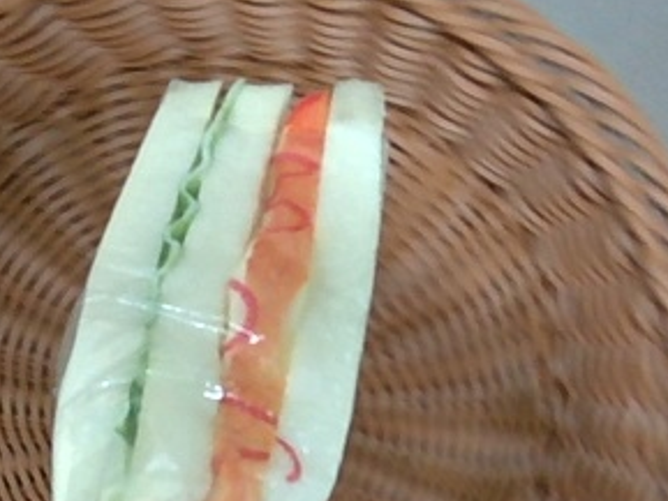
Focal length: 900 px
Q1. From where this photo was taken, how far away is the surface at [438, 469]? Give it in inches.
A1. 11.7

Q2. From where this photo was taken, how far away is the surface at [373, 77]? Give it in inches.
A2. 10.6

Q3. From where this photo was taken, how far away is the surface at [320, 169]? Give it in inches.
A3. 7.2

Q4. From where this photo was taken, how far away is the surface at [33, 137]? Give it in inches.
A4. 11.0

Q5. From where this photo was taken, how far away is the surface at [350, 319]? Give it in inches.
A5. 6.5

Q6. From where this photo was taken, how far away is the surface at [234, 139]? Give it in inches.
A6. 7.3

